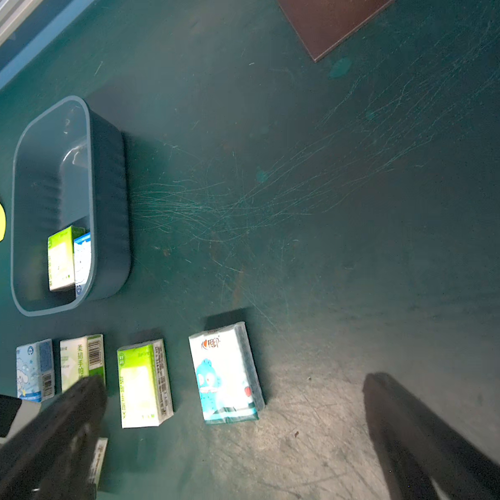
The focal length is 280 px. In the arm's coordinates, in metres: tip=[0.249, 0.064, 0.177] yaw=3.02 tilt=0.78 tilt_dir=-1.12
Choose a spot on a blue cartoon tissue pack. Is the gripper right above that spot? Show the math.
Blue cartoon tissue pack: at (232, 400)
Spot straight below the gripper: (320, 332)
Offset right in the picture ≈ -0.075 m
Offset up in the picture ≈ -0.057 m
Picture right, in the arm's axes = (cos(yaw), sin(yaw)) = (cos(3.02), sin(3.02)) = (-0.993, 0.121)
Picture up, in the arm's axes = (-sin(yaw), cos(yaw)) = (-0.121, -0.993)
Move = offset right * picture right + offset up * picture up = -0.075 * (-0.993, 0.121) + (-0.057) * (-0.121, -0.993) = (0.081, 0.048) m
Goal = tip + move = (0.249, 0.064) + (0.081, 0.048) = (0.330, 0.112) m
Length of the move = sqrt(0.081^2 + 0.048^2) = 0.094 m
Lined up (within 0.02 m)? 0.094 >= 0.02, so no
